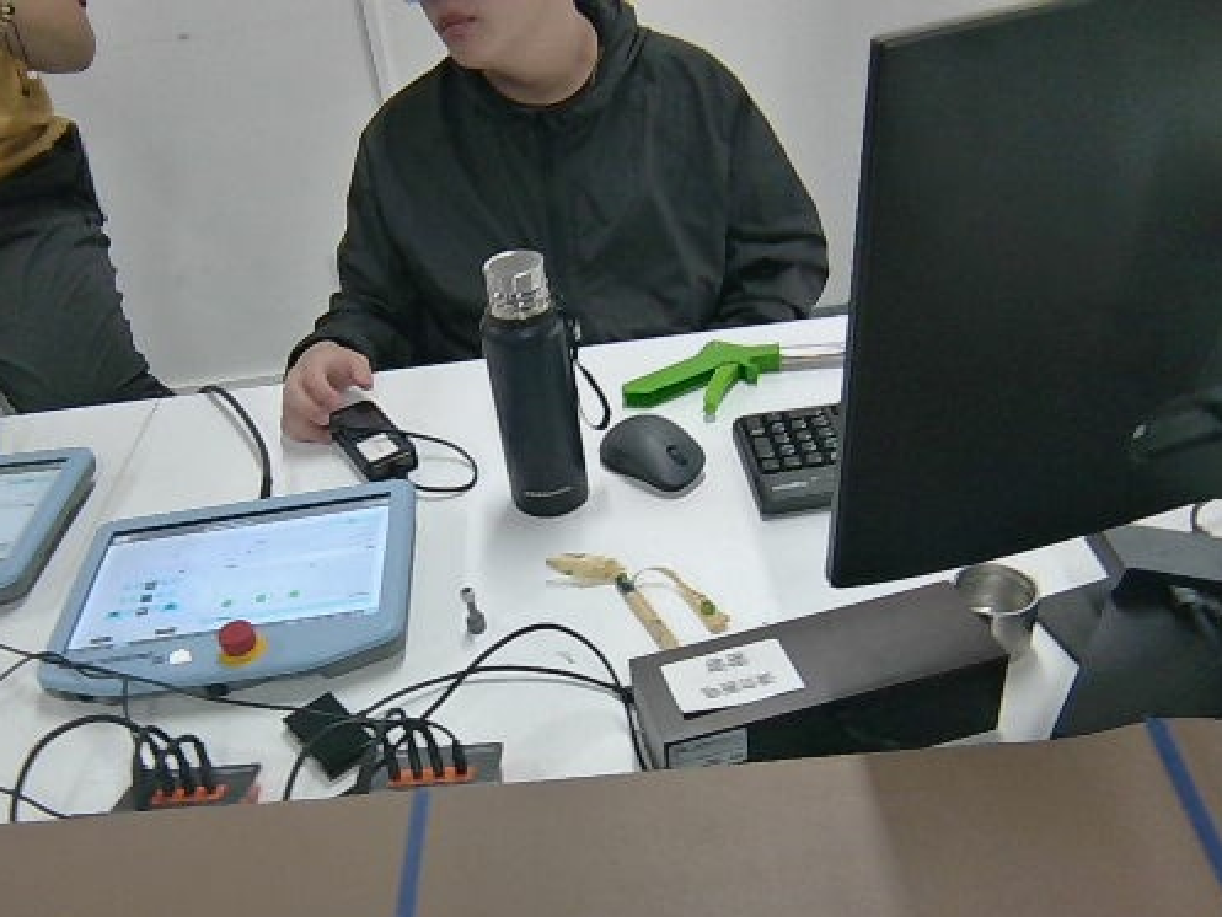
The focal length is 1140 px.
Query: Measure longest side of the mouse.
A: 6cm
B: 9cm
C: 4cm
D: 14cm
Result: B
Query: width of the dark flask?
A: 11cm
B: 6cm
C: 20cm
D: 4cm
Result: B
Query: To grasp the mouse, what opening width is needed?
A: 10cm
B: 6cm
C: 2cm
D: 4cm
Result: B
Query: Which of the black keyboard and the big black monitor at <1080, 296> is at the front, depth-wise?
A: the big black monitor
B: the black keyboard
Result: A
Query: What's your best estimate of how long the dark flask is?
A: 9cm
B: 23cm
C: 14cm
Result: B
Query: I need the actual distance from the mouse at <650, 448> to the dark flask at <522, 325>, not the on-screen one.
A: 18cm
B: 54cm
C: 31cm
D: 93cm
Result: A
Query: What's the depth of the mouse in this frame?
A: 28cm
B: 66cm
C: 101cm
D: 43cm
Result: C
